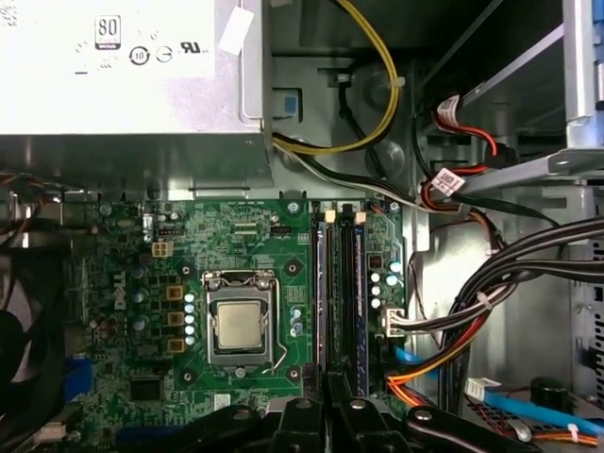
To get to the CPU socket near (242, 297), must the grey power-supply box near (130, 94) move right or left in the picture? Return JSON.
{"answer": "right"}
Is the CPU socket near (242, 297) too wide to fit between gripper fingers opened all the way to 2 cm? Return JSON.
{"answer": true}
To reach the grey power-supply box near (130, 94) in this image, which way should the CPU socket near (242, 297) go vertically? Return JSON.
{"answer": "up"}
camera-relative depth of the CPU socket near (242, 297) versus the grey power-supply box near (130, 94): farther or closer? Return JSON.
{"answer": "farther"}
The motherboard near (210, 297) doesn't move, so does the grey power-supply box near (130, 94) have to travel farther from the camera or closer to the camera to get to it? Return JSON.
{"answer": "farther"}
